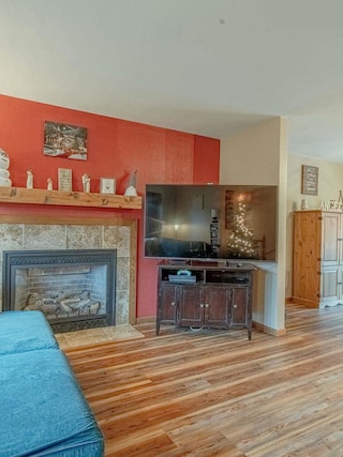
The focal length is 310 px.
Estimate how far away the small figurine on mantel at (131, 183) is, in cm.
341.0
